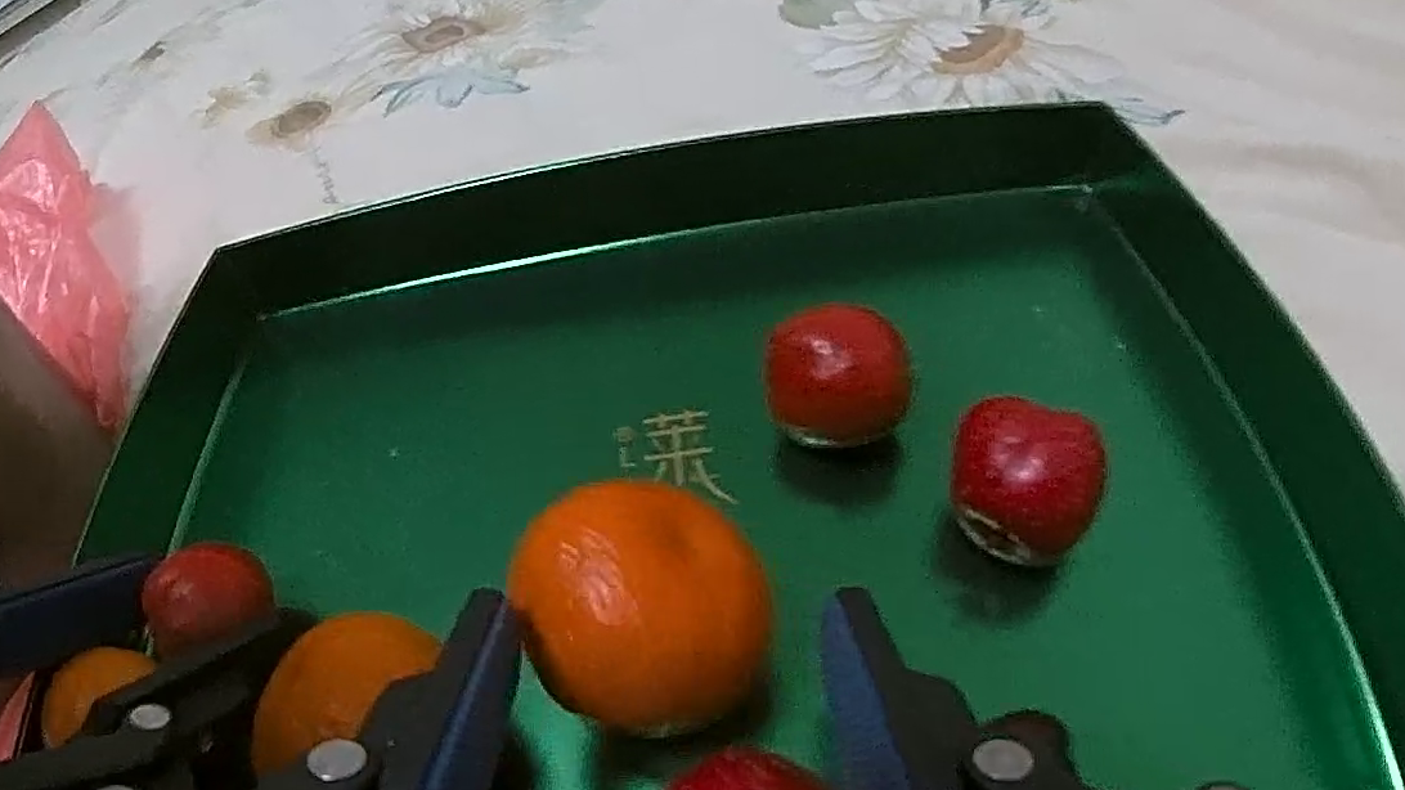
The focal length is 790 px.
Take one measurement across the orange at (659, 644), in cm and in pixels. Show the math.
Real span ≈ 4.5 cm
Edge pixels: (598, 482), (692, 732)
Span in pixels = sqrt((692 - 598)^2 + (732 - 482)^2) = 267 px
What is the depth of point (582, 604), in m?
0.12
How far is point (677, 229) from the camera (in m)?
0.24
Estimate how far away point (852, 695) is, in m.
0.10
